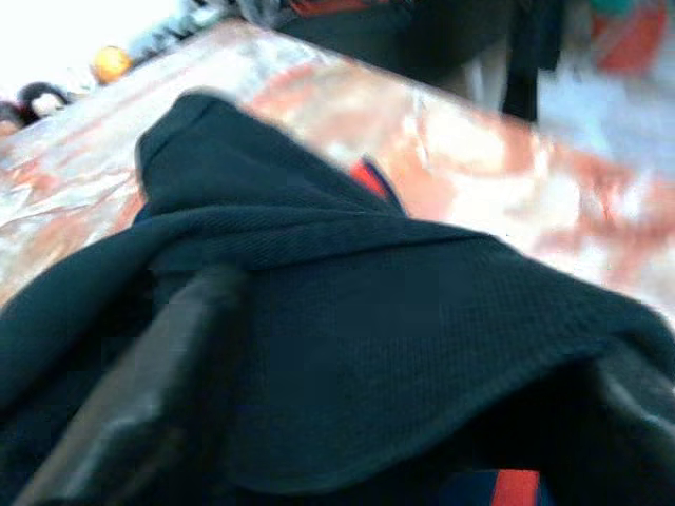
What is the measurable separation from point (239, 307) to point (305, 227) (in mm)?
29

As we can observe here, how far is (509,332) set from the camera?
67mm

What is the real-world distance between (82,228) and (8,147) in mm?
378

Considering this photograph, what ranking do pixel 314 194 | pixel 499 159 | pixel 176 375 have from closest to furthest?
pixel 176 375
pixel 314 194
pixel 499 159

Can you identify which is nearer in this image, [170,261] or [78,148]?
[170,261]

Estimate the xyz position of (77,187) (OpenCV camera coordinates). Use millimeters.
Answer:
(-260, -65, 421)

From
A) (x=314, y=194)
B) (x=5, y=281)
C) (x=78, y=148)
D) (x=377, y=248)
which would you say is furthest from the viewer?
(x=78, y=148)

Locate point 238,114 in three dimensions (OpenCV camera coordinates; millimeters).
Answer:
(-40, -55, 170)

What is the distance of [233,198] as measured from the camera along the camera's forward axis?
12.8cm

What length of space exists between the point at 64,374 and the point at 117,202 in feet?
0.961

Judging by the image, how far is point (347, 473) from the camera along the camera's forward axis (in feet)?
0.239

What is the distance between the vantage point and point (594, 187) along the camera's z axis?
207mm

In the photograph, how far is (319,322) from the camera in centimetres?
9.5

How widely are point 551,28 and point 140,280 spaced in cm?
103.2

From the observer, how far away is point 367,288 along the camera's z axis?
9.6 cm

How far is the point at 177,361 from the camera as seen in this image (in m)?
0.062

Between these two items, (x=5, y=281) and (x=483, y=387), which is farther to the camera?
(x=5, y=281)

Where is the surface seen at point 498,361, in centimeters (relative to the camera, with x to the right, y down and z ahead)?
(2.4, 1.7, 6.5)

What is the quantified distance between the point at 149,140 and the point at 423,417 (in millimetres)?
158

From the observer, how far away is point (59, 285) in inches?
4.41

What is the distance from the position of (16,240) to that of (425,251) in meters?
0.427

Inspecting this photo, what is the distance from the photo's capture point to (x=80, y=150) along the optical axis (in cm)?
49.4

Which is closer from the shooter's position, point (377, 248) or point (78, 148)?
point (377, 248)
